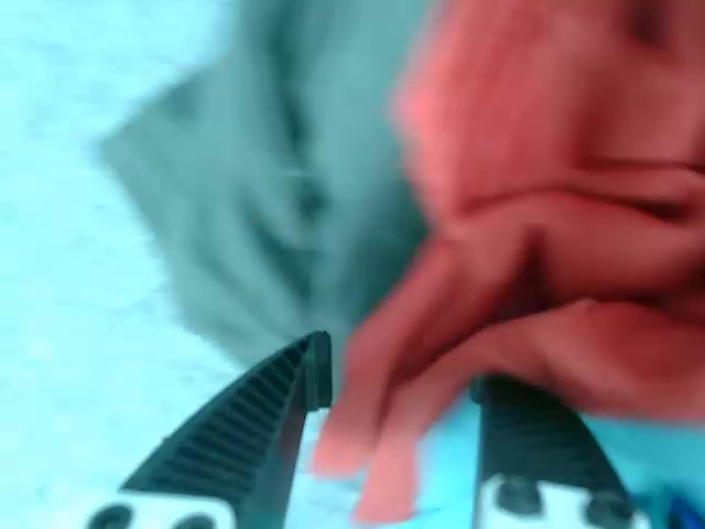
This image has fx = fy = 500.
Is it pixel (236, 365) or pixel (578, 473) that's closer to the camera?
pixel (578, 473)
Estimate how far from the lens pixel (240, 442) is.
0.092 metres
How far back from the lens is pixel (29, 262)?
0.196 metres
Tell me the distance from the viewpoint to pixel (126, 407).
0.205 metres
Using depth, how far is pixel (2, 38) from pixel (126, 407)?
0.148 metres
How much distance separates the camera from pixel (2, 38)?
0.181 metres
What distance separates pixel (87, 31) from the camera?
0.180 metres
